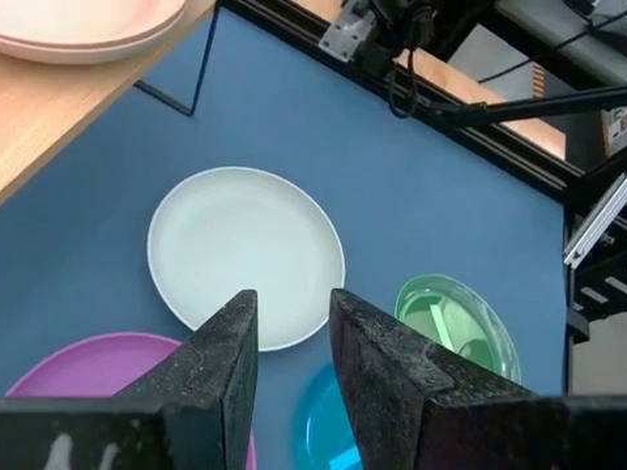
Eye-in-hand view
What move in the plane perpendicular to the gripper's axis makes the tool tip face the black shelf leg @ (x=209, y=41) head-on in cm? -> left 6.9 cm and up 10.3 cm
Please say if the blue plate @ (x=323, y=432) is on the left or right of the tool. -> right
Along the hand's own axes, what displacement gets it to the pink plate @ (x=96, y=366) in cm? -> left 13.8 cm, down 14.8 cm and forward 17.6 cm
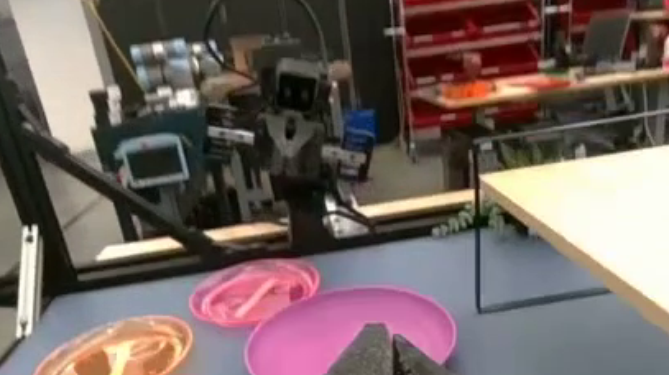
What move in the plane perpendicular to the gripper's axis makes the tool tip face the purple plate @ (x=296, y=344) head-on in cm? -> left 4.4 cm and down 21.2 cm
